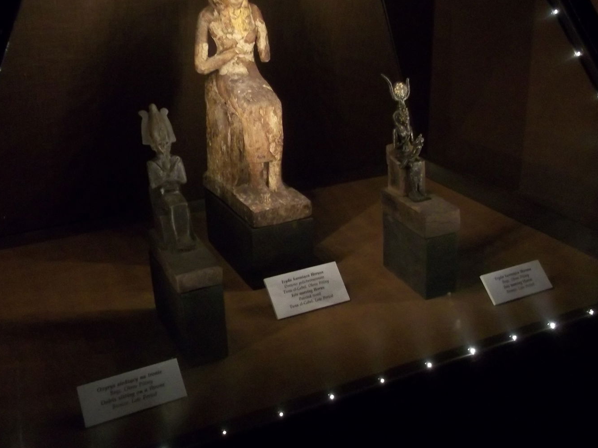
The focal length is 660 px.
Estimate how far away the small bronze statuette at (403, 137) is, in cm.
90.5
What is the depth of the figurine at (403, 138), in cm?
90.5
